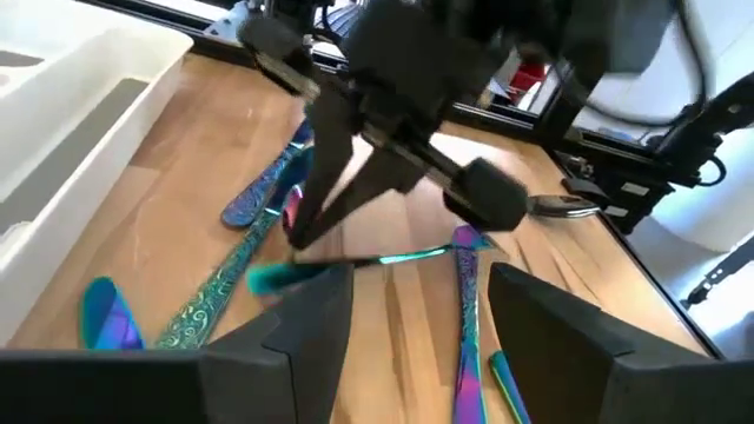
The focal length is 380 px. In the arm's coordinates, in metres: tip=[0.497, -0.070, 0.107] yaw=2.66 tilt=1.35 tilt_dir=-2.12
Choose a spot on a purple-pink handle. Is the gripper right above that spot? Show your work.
Purple-pink handle: at (464, 318)
Spot straight below the gripper: below the image
Gap right in the image: about 0.070 m
Gap up in the image: about 0.080 m
Image right, in the arm's axes = (cos(yaw), sin(yaw)) = (cos(2.66), sin(2.66)) = (-0.886, 0.463)
Image up, in the arm's axes = (-sin(yaw), cos(yaw)) = (-0.463, -0.886)
Move = gap right * image right + gap up * image up = 0.070 * (-0.886, 0.463) + 0.080 * (-0.463, -0.886) = (-0.099, -0.038) m
Target = tip + move = (0.497, -0.070) + (-0.099, -0.038) = (0.398, -0.108) m
Length of the move = sqrt((-0.099)^2 + (-0.038)^2) = 0.106 m
Lined up (within 0.02 m)? 0.106 >= 0.02, so no
